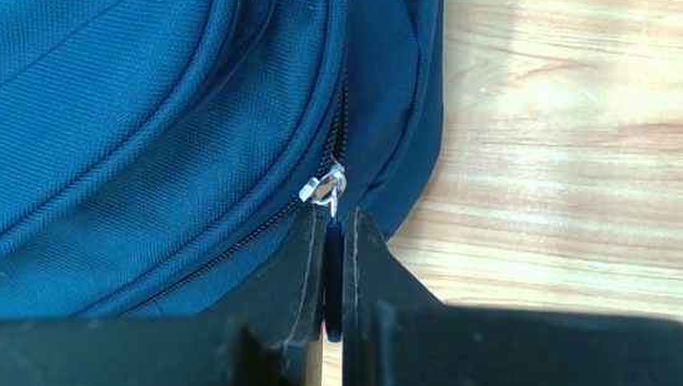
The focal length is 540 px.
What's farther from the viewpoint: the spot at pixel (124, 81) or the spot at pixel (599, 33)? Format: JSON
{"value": "spot at pixel (599, 33)"}
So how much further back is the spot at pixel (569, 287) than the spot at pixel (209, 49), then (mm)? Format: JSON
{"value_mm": 121}
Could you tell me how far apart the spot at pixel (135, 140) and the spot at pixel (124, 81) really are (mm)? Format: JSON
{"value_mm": 14}
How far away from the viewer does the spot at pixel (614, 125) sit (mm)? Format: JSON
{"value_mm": 222}
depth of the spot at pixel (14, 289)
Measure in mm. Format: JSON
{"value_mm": 161}
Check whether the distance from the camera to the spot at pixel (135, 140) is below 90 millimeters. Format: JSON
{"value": false}
